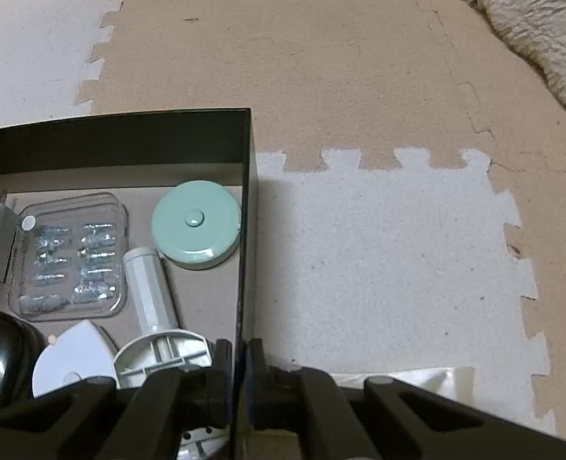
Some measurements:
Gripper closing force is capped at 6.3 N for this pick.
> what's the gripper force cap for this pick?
6.3 N
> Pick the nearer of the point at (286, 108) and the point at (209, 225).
The point at (209, 225)
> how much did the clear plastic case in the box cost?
can't tell from the photo
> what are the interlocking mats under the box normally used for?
covering and cushioning a floor
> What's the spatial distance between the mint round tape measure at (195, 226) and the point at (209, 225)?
0.7 cm
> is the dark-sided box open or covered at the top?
open at the top
